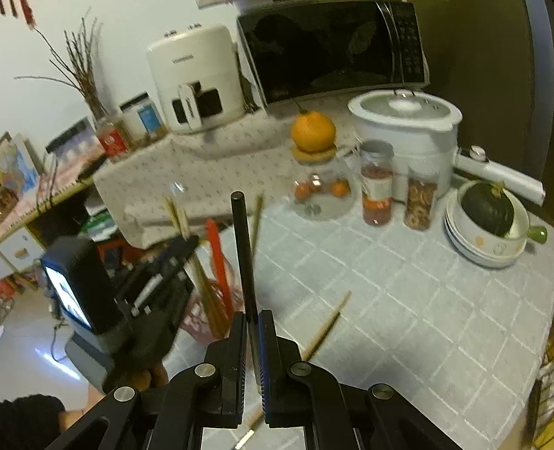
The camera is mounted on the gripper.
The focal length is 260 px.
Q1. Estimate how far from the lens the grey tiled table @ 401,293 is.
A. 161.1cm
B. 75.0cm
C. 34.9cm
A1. C

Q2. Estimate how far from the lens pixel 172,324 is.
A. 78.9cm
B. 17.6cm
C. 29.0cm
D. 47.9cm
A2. B

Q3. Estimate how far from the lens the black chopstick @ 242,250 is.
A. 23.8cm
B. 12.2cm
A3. B

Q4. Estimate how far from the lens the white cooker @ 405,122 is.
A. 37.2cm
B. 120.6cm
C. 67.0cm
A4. A

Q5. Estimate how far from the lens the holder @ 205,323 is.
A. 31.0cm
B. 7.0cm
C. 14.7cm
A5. A

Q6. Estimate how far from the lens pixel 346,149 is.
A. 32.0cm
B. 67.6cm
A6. B

